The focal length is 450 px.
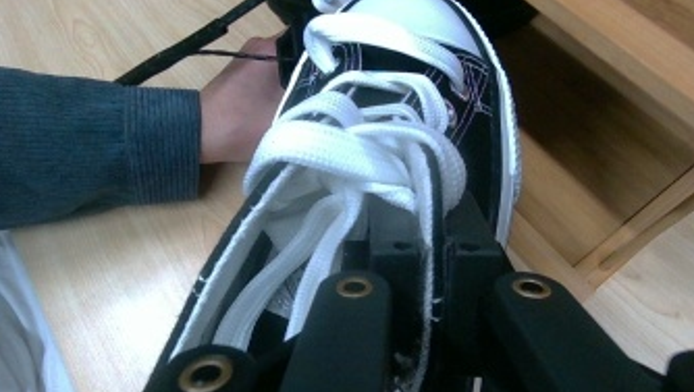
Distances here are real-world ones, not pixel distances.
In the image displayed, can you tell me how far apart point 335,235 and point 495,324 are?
45mm

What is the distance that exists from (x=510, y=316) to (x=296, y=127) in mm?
57

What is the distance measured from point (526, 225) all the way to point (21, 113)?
1.089 ft

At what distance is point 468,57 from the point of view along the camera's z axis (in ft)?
0.489

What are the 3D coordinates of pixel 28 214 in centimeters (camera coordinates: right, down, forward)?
(-21.0, 1.2, 30.8)

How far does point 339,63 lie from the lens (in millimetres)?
154

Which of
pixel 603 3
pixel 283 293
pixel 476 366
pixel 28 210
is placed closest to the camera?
pixel 476 366

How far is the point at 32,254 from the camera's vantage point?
34.9 cm

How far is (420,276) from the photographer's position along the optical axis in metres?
0.083

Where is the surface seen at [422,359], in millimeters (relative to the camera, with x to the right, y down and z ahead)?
(14, 31, 84)

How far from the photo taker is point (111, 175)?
296 millimetres

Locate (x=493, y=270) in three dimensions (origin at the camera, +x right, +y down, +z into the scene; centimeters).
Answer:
(2.6, 1.3, 7.8)

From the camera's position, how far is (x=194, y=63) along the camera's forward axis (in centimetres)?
42.7

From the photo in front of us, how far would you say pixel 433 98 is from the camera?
0.439 ft

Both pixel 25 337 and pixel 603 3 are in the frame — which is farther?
pixel 25 337

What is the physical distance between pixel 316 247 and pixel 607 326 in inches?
10.65

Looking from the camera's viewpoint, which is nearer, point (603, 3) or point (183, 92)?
point (603, 3)

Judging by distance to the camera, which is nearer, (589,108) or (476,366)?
(476,366)

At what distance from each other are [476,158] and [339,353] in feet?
0.304

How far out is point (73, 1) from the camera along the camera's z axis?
477 mm

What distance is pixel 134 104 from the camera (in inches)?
11.77

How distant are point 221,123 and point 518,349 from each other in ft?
0.915

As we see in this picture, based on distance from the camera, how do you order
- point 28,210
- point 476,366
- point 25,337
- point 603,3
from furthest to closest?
point 25,337
point 28,210
point 603,3
point 476,366
